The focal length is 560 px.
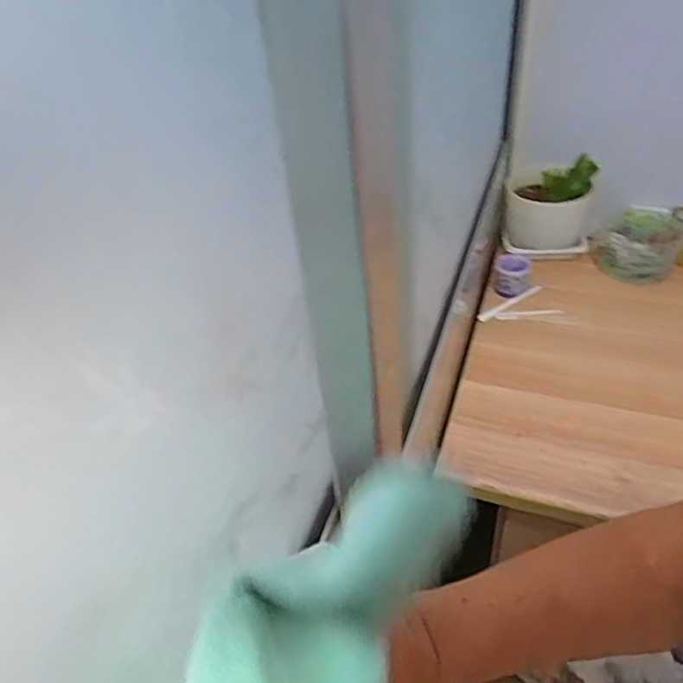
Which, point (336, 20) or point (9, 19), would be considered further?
point (9, 19)

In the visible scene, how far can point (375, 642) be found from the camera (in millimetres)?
247

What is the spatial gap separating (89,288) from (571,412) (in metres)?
0.58

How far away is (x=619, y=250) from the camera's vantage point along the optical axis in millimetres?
875

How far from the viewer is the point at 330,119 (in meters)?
0.22

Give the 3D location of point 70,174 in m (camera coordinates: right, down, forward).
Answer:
(-0.268, -0.165, 0.551)

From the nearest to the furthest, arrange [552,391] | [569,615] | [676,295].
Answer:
[569,615] → [552,391] → [676,295]

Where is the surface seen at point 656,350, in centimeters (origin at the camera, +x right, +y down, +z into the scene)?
(43.0, 1.2, 76.0)

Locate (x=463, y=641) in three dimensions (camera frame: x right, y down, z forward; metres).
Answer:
(0.076, 0.187, 0.346)

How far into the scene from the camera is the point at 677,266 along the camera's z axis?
875mm

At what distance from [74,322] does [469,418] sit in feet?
1.57

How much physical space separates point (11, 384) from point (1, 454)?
0.08 metres

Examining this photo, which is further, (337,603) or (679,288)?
(679,288)

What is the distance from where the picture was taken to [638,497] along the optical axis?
0.59m

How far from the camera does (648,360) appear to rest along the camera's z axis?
0.75 metres

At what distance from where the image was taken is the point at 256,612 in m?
0.25

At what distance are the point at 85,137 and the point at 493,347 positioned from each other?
0.56 metres

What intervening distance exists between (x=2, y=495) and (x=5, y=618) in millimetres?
127

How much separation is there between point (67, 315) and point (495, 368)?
0.54 m

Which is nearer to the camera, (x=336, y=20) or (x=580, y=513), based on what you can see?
(x=336, y=20)

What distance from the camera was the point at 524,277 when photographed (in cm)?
84.8

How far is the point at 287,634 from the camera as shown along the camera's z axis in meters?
0.25

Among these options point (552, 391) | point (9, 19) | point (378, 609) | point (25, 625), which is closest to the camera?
point (378, 609)
